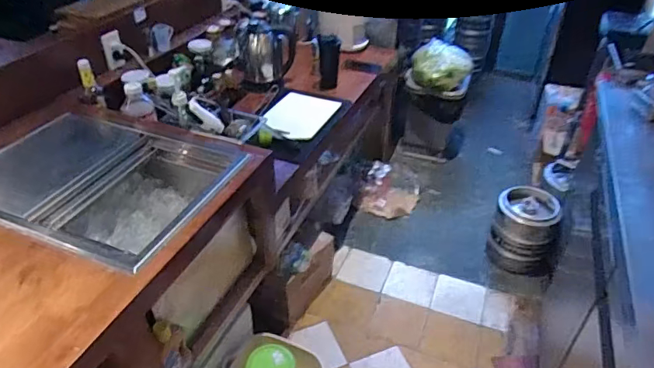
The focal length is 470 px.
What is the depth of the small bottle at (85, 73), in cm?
139.2
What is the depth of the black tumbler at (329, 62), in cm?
176.2
